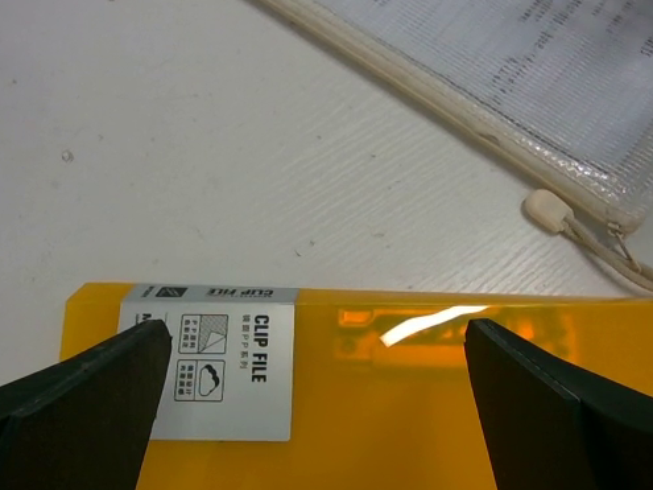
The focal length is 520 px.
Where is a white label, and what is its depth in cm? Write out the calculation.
Position in the image: (230, 375)
Opposite edges: (204, 439), (208, 287)
Size in pixels = sqrt((208 - 204)**2 + (439 - 287)**2) = 152 px
True size ~ 6.1 cm
Distance = focal length * true size / size in pixels = 520 * 6.1 / 152 = 20.9 cm
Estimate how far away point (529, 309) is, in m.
0.209
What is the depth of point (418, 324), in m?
0.206
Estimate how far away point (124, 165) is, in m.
0.244
